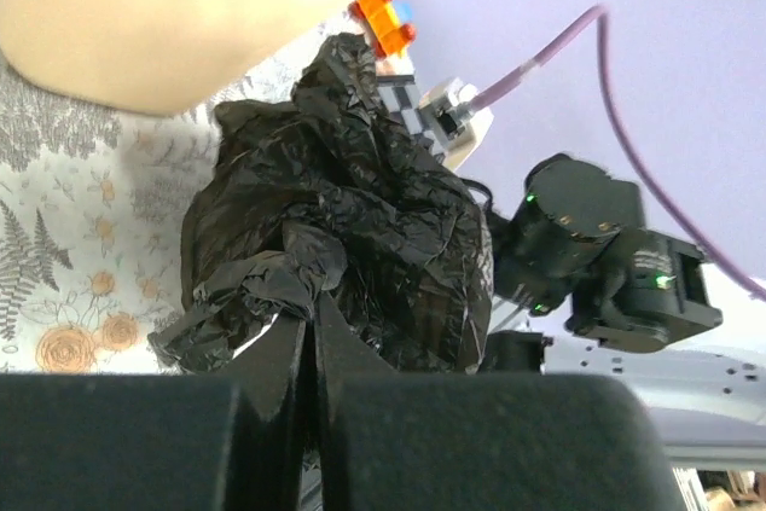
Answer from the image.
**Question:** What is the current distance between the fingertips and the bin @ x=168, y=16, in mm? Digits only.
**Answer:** 248

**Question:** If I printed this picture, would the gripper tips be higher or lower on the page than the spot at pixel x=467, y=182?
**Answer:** lower

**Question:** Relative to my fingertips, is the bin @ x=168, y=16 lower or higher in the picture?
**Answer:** higher

